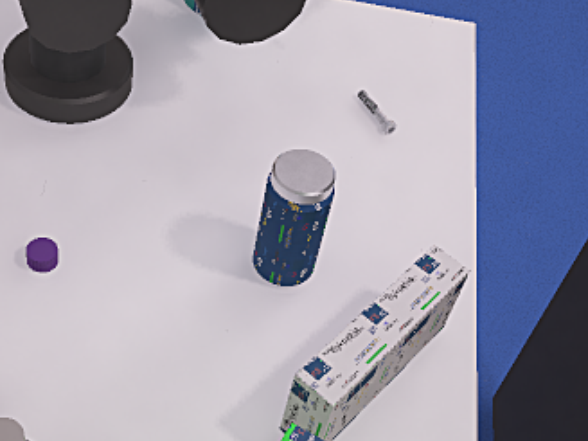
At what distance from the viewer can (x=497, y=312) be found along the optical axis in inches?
80.10

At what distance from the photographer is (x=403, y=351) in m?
0.858

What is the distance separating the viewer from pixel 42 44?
3.141ft

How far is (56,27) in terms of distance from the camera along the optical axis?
3.115 ft

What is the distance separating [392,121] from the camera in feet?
3.588

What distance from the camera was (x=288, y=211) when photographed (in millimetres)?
859

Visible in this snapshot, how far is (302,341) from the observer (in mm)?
908

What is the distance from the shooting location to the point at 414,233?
1.013 m
